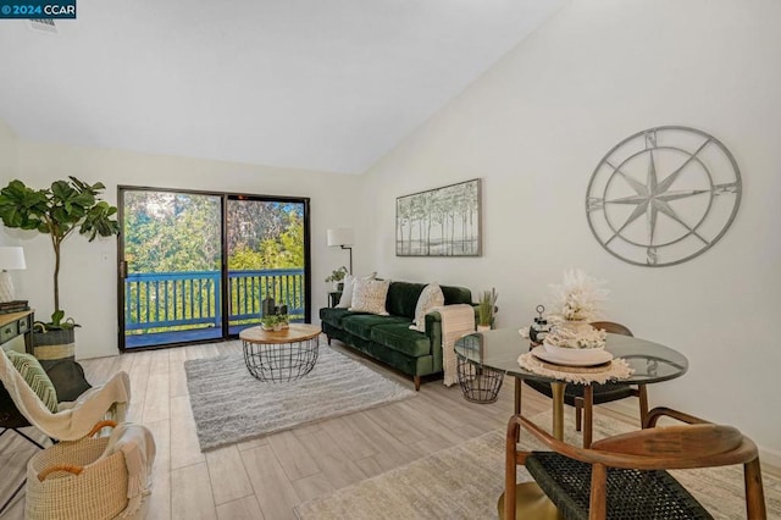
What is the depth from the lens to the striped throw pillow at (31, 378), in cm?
201.4
